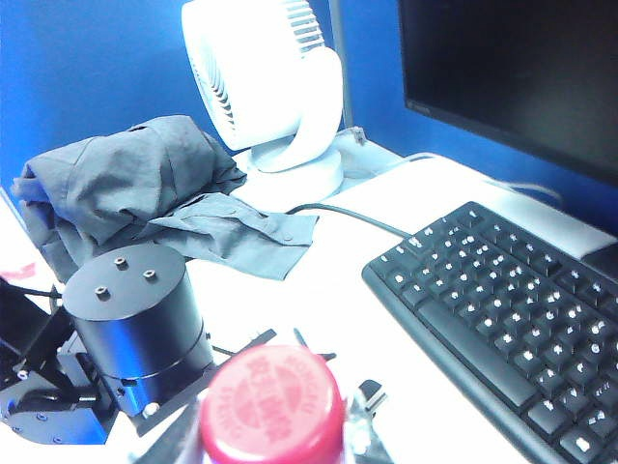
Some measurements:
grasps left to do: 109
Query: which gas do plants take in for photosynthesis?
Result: carbon dioxide
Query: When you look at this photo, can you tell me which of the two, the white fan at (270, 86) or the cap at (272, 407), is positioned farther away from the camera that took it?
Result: the white fan
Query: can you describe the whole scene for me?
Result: it's a bright white desk against a blue partition, with a dark monitor and a black keyboard on the right. a small white fan stands at the back beside a rumpled grey cloth. up close there's a round red cap next to some black robot parts.
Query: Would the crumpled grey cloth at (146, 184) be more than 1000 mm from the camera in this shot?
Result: no
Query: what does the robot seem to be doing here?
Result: gripping a red-capped bottle
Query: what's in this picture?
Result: a white desk with a black keyboard, a white fan, a crumpled grey cloth and a bottle with a red cap near a robot gripper.
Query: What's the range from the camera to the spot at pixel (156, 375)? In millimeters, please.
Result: around 239 mm
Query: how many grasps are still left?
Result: there are 109 grasps left.
